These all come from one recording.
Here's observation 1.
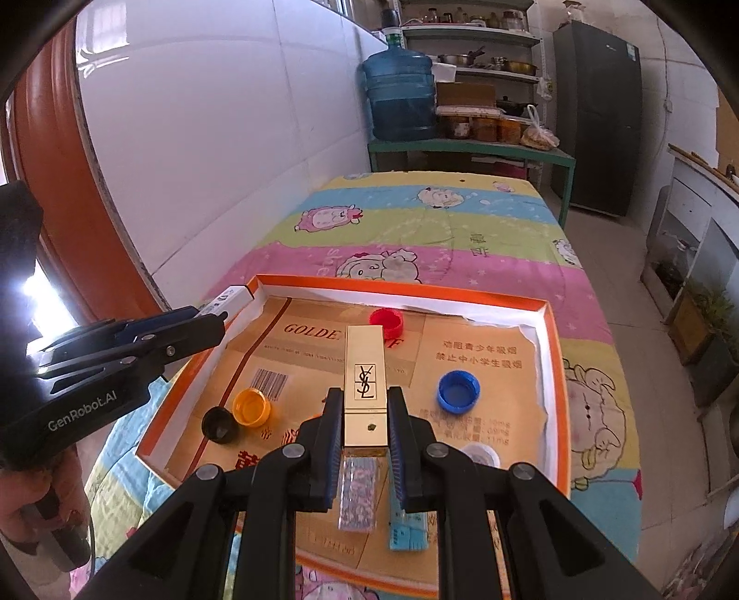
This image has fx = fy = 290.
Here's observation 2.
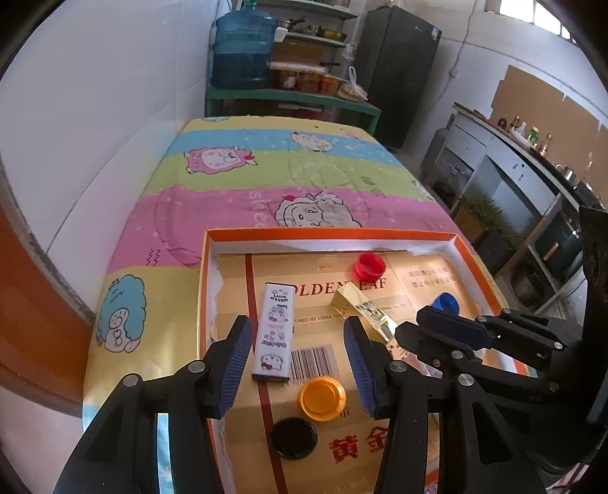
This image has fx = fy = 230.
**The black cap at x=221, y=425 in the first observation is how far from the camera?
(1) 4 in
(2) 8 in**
2

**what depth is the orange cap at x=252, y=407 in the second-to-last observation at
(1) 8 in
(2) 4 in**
1

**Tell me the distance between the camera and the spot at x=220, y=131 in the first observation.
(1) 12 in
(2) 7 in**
1

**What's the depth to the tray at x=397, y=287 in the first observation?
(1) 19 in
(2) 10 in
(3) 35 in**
2

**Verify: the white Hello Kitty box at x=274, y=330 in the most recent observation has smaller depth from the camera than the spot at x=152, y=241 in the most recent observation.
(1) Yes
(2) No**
1

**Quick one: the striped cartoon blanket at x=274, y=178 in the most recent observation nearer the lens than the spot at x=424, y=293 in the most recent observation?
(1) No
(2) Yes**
1

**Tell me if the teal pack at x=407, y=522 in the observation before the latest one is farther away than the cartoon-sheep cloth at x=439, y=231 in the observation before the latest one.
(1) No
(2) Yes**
1

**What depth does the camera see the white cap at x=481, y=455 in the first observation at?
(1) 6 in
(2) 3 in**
1

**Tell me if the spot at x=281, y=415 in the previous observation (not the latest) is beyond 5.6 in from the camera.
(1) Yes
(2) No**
1

